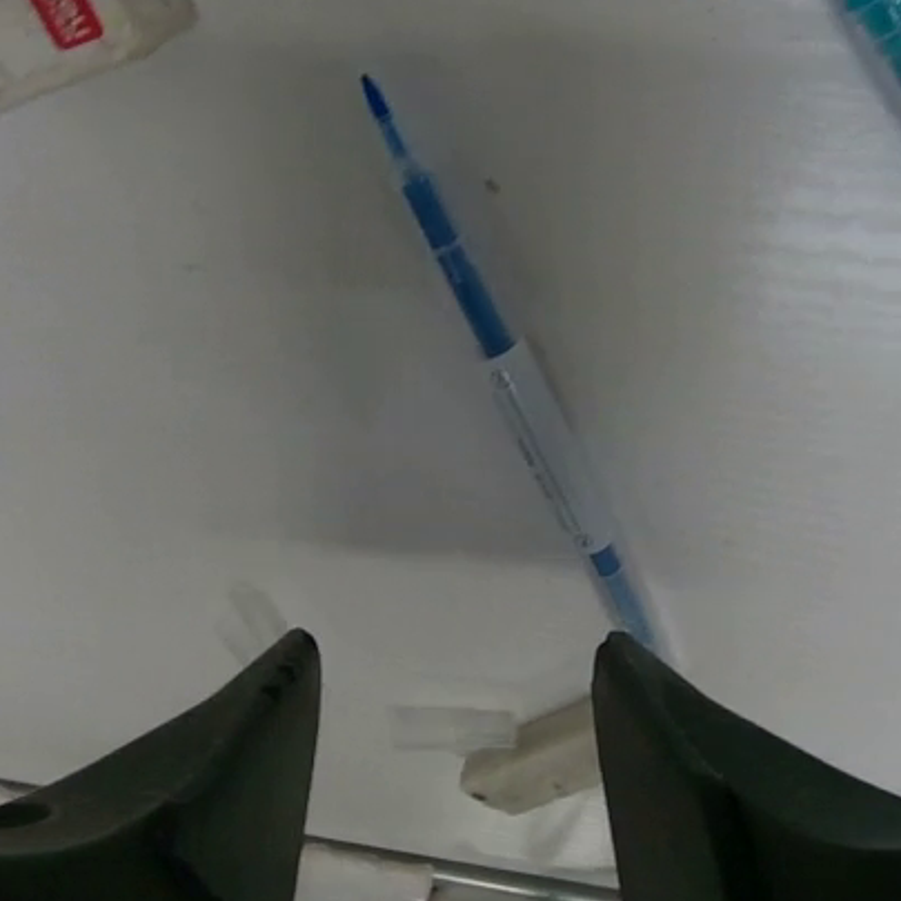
### What is the forward (approach-axis) distance from the jaw tips to the blue pen at pixel 897,10?
1.3 in from the fingertips.

### Tell me the sideways distance I'd have to cover to line up with the red label at pixel 63,5.
Roughly 1.9 in to the left.

### I need to center on the blue pen at pixel 897,10. Shift left or right?
I'd say right.

